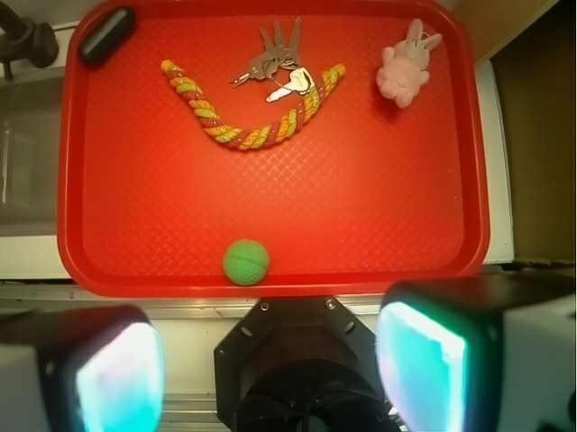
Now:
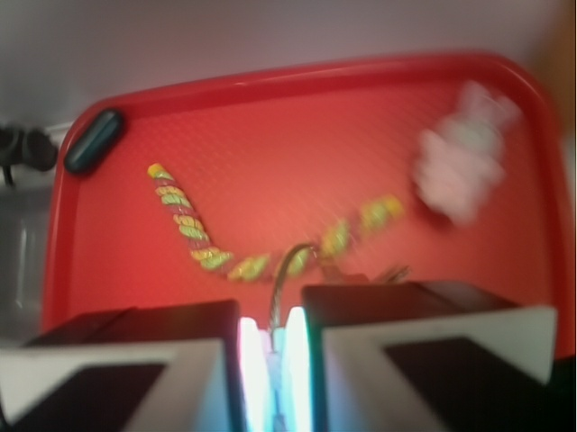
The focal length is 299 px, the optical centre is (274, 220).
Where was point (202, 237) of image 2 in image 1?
[215, 117]
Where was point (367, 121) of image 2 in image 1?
[342, 38]
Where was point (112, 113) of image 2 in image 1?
[125, 11]
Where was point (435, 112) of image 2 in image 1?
[390, 37]
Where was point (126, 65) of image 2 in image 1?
out of view
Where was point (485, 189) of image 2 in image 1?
[421, 93]
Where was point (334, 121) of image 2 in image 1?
[318, 35]
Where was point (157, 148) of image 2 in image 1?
[167, 46]
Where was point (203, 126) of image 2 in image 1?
[209, 30]
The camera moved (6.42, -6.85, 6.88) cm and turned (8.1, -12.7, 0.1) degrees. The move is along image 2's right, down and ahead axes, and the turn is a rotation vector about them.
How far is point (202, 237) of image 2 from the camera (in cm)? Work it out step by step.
Same point in image 1: (215, 117)
Lens distortion: small
Without the rotation = (215, 117) rotated by (-8.1, 12.7, -0.1) degrees = (283, 164)
Parallax in x = 283 - 202 = 81 px
Pixels from centre = 283 - 274 = 9 px
Depth = (focal length * move right - pixels from centre * move ahead) / parallax = (299 * 6.42 - 9 * 6.88) / 81 = (1919.58 - 61.92) / 81 = 1857.66 / 81 = 22.9 cm
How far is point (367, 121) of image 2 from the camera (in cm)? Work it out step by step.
Same point in image 1: (342, 38)
Lens distortion: too large to triangulate
Depth ~ 23.2 cm
